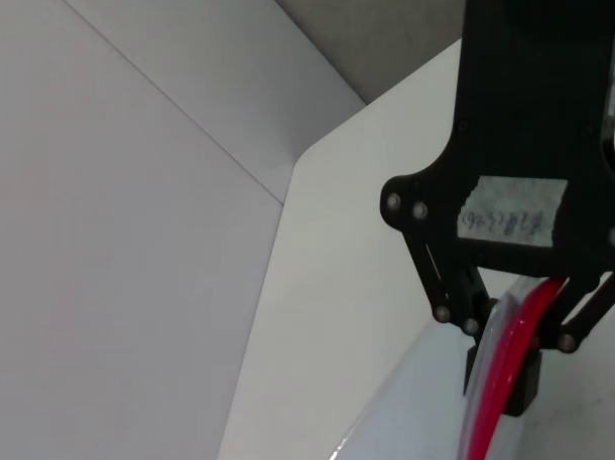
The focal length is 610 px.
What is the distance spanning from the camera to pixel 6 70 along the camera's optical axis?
458mm

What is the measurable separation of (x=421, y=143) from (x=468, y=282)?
0.356 m

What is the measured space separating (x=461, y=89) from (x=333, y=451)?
0.278 meters

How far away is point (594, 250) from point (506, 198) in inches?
0.91

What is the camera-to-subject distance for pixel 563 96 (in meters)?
0.141

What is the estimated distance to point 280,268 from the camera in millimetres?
577

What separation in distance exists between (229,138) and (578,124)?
0.504 meters

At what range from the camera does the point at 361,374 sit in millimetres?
393

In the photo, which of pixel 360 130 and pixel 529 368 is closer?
pixel 529 368

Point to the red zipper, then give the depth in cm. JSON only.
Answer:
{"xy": [486, 425], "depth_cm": 15.2}

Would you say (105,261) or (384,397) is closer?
(384,397)

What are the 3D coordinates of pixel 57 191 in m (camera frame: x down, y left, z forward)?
(-0.028, 0.182, 0.449)

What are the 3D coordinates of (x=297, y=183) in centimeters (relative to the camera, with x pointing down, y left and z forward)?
(-5.1, 1.0, 67.1)

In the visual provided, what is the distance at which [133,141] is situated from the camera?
1.721 ft

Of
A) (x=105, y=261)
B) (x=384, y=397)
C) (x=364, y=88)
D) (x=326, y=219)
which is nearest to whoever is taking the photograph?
(x=384, y=397)

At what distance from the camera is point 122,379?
0.428 m

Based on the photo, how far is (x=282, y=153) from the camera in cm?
67.9

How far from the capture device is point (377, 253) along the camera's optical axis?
463mm
